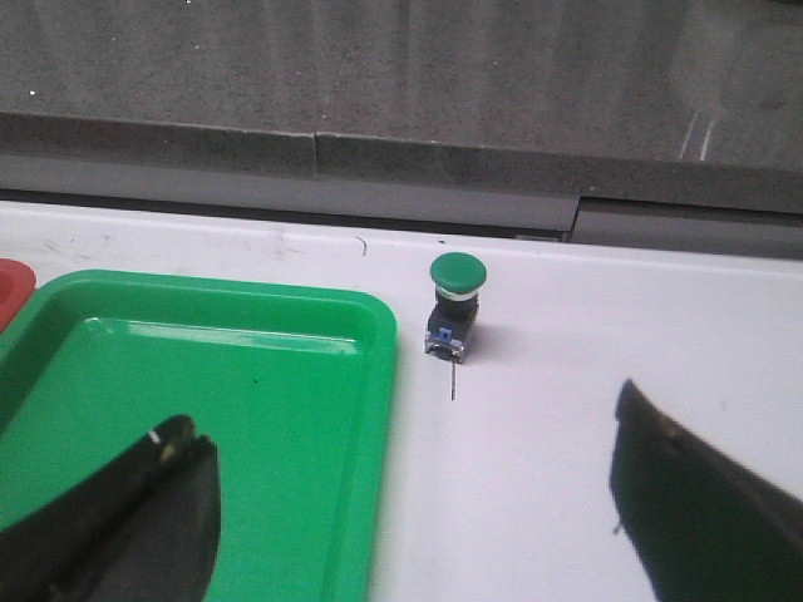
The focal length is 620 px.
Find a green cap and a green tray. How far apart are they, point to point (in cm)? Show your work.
Green cap: pixel (458, 272), depth ≈ 40.9 cm
Green tray: pixel (280, 370), depth ≈ 43.5 cm
Gap in the image plane ≈ 14.1 cm
Depth gap = 43.5 − 40.9 = 2.6 cm
Total distance = √(gap in the image plane² + depth gap²) = √(14.1² + 2.6²) = 14.3 cm
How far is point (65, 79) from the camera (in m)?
0.559
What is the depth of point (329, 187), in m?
0.550
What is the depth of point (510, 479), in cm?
37.7
